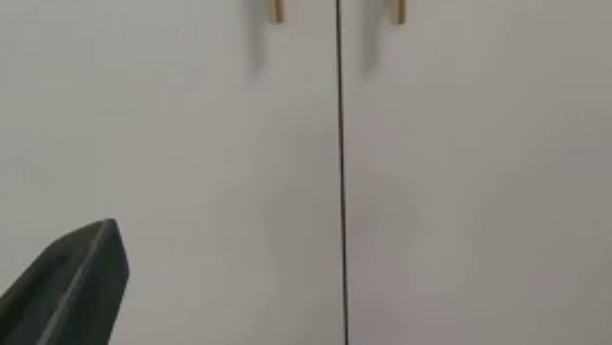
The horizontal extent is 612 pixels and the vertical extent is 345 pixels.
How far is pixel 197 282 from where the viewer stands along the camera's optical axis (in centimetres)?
65.9

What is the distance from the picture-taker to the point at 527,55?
535mm

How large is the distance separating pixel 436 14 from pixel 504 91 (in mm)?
78

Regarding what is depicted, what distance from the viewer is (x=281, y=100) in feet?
1.845

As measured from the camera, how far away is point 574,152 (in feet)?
1.875

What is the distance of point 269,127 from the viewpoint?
0.574 m

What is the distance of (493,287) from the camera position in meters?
0.644

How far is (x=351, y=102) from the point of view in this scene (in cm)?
56.2

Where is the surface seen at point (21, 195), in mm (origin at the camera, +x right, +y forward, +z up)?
(-234, 623, -20)

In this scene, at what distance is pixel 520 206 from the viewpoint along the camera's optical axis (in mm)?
600

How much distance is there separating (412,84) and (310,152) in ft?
0.310

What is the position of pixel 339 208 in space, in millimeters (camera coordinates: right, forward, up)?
(28, 610, -31)

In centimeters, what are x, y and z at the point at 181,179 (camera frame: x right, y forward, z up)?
(-9.9, 60.4, -0.7)

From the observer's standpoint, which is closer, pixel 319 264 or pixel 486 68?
pixel 486 68

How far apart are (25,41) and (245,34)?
15.9 centimetres

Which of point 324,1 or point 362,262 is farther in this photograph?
point 362,262

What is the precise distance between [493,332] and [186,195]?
308mm

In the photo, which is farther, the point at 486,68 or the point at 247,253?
the point at 247,253

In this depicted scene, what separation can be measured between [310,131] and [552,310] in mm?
282

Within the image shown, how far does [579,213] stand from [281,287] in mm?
264

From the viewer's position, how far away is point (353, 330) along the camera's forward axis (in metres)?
0.680
